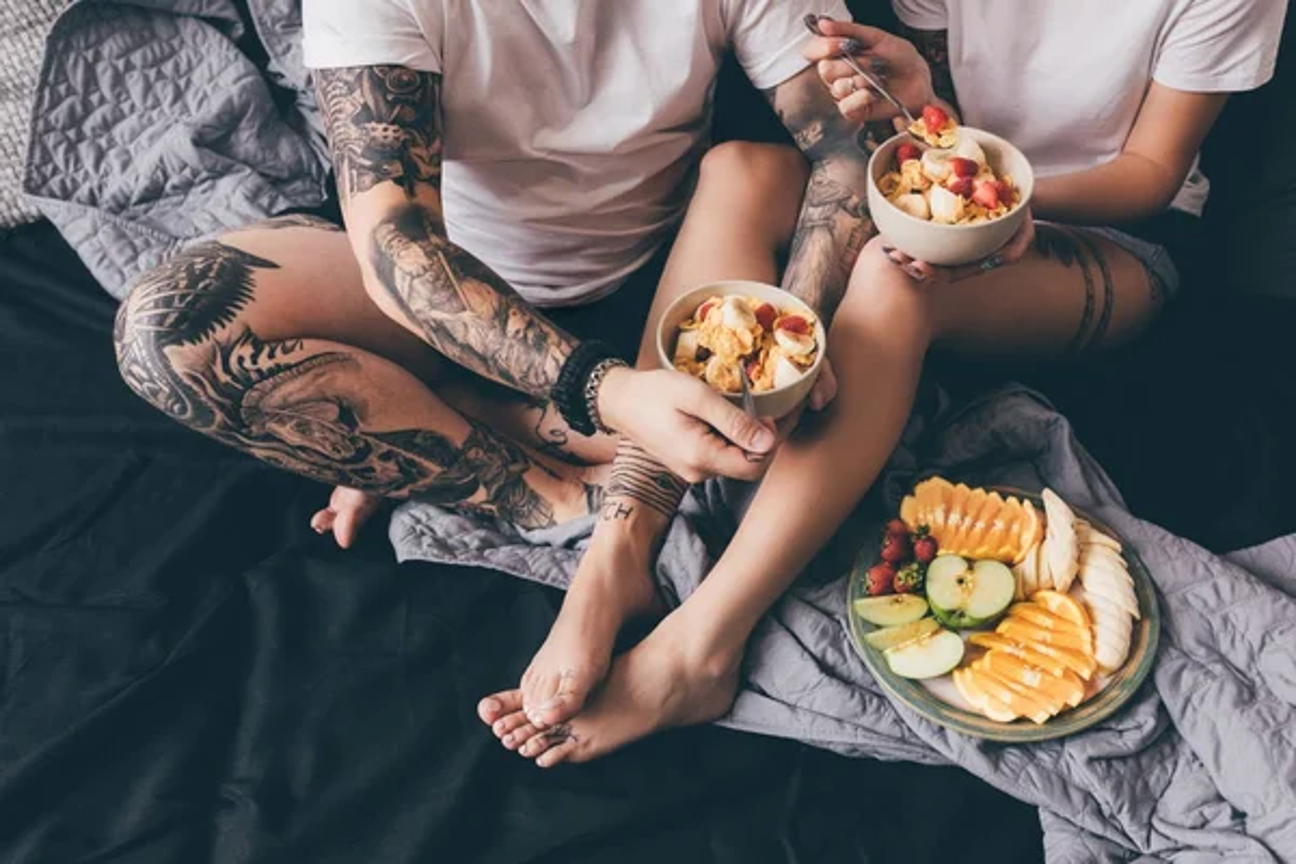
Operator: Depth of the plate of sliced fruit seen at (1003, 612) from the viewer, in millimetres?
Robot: about 1735 millimetres
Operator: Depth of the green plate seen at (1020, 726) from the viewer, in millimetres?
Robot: about 1668 millimetres
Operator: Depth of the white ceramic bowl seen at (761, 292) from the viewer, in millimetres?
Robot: about 1598 millimetres
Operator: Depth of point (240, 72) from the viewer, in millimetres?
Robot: about 2141 millimetres
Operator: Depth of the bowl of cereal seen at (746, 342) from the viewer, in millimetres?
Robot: about 1553 millimetres
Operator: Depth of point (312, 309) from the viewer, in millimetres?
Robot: about 1814 millimetres
